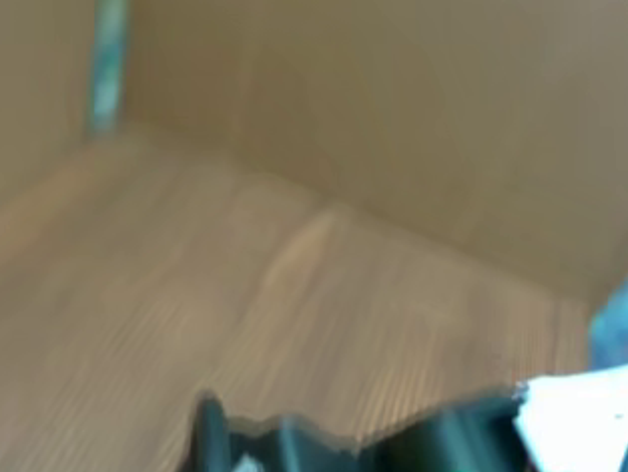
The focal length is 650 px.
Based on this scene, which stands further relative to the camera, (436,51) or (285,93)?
(285,93)

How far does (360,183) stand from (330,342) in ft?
0.975

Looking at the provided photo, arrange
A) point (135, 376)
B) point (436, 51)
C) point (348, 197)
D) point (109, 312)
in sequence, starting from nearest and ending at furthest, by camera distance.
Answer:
point (135, 376) < point (109, 312) < point (436, 51) < point (348, 197)

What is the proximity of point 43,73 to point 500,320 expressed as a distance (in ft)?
2.311

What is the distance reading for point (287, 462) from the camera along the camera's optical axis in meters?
0.259

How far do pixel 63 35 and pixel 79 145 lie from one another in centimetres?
18.7

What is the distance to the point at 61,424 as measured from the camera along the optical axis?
609 millimetres

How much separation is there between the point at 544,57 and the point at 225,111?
0.445 m

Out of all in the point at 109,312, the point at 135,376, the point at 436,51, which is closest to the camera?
the point at 135,376

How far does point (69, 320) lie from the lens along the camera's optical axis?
0.717 meters

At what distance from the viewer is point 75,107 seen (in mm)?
962

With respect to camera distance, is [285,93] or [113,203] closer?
[113,203]

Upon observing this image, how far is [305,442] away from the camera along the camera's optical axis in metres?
0.270

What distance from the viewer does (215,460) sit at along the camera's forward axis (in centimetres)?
8.8

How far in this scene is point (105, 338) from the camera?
2.338 feet

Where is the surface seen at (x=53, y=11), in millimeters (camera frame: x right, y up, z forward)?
(-336, 290, 818)

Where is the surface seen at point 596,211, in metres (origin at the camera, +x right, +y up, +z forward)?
(0.376, 0.030, 0.937)

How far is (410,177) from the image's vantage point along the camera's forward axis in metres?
0.983

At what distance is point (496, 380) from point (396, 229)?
0.295 metres

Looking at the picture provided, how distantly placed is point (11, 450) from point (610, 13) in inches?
31.73

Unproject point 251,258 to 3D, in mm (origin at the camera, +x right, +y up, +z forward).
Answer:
(-87, -31, 892)

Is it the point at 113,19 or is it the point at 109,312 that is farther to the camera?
the point at 113,19

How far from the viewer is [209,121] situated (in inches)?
40.49
